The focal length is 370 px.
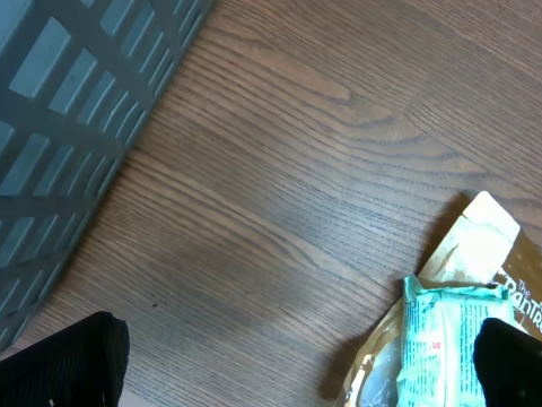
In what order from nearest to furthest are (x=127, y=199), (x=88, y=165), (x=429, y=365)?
1. (x=88, y=165)
2. (x=429, y=365)
3. (x=127, y=199)

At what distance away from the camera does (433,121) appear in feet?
0.948

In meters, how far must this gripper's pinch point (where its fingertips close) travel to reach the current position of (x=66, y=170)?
0.156

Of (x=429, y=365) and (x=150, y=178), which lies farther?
(x=150, y=178)

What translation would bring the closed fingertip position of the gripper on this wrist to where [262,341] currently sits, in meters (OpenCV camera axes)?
(-0.012, 0.073, 0.188)

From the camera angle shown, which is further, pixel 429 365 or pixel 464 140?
pixel 464 140

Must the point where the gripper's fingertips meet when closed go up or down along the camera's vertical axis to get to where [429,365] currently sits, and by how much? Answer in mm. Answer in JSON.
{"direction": "down", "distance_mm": 78}

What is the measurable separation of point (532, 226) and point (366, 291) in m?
0.151

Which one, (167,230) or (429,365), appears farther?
(167,230)

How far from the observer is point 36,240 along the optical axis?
20.5 centimetres

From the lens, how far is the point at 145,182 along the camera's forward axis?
284mm

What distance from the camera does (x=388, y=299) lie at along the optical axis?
0.285 metres

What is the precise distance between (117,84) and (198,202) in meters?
0.111

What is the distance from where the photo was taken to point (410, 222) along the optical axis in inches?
11.29

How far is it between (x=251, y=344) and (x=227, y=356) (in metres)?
0.020

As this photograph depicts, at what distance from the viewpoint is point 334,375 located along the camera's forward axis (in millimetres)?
283

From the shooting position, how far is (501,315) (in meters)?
0.234

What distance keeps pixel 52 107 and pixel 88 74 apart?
2.4 centimetres

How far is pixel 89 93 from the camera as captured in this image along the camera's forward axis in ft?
0.576

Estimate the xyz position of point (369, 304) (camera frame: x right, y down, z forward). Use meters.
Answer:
(0.078, 0.080, 0.285)

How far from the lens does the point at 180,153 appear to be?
0.936 ft

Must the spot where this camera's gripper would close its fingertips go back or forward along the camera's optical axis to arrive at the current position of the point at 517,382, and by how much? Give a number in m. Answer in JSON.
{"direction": "back", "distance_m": 0.020}

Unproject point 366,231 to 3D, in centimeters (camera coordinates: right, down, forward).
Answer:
(7.6, 2.2, 28.6)

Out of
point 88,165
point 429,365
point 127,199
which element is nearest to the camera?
point 88,165

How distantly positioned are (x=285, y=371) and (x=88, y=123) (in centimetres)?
21.9

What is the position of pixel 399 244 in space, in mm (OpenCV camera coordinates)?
(103, 33, 286)

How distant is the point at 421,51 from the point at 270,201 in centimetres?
17.4
